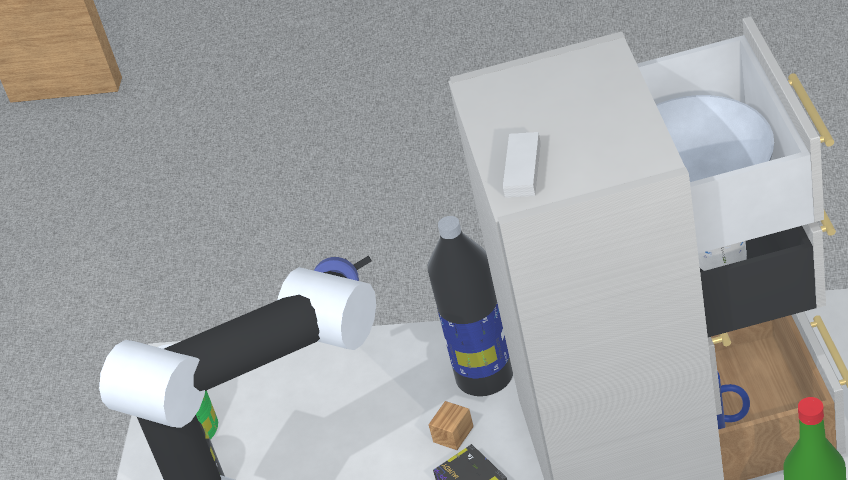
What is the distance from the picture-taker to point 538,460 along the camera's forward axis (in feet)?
8.684

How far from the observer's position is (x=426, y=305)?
3933mm

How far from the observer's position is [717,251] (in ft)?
7.820

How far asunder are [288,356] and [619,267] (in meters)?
0.827

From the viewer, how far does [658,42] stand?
14.521 ft

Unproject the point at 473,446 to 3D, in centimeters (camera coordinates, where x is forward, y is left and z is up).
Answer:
(266.1, -7.0, -29.3)

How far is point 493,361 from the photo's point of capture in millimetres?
2723

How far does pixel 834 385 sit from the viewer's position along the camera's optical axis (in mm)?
2469

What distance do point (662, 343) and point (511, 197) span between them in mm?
302

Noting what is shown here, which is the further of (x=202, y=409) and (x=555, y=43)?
(x=555, y=43)

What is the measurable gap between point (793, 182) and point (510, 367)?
2.268 feet

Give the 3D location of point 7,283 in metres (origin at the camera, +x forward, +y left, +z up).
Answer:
(4.226, 0.938, -0.098)

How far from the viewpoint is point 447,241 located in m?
2.590

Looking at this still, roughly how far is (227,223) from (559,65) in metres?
2.020

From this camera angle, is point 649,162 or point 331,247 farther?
point 331,247

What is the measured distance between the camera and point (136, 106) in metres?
4.617

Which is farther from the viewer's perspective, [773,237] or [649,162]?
[773,237]
